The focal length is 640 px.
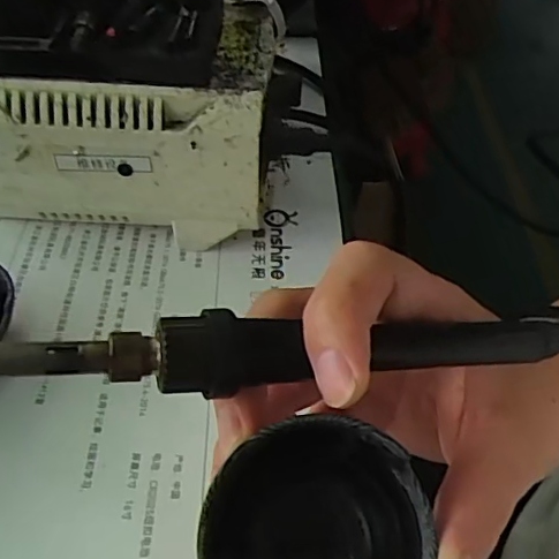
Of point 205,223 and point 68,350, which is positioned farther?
point 205,223

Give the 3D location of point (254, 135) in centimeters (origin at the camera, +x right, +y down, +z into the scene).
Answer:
(-1.1, -6.3, 28.2)

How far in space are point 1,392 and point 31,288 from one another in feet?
0.183

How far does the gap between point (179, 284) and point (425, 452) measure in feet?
0.468

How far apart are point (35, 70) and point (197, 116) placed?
72 mm

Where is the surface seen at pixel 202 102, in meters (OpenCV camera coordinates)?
(-0.034, -0.077, 0.280)

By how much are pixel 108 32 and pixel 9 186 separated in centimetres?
8.5

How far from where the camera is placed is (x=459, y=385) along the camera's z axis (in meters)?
0.207

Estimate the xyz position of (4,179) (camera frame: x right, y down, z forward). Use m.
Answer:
(-0.128, -0.047, 0.298)

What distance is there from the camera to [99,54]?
0.277m

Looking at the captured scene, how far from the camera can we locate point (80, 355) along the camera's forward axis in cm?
16.0

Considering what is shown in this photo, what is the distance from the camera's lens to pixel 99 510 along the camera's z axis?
24.0 centimetres

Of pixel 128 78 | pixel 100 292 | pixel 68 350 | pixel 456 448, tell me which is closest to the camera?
pixel 68 350

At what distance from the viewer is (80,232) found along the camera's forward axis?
33.4 centimetres

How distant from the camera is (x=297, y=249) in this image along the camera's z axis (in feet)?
1.139

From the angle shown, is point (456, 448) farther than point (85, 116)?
No

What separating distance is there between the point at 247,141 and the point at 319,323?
14.1 cm

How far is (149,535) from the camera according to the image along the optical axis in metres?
0.236

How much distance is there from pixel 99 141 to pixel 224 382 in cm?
15.8

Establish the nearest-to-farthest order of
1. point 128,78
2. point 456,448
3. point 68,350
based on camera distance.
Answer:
1. point 68,350
2. point 456,448
3. point 128,78

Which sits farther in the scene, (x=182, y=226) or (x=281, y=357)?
(x=182, y=226)

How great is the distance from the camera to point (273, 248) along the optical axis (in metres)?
0.345

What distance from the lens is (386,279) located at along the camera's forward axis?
0.180m
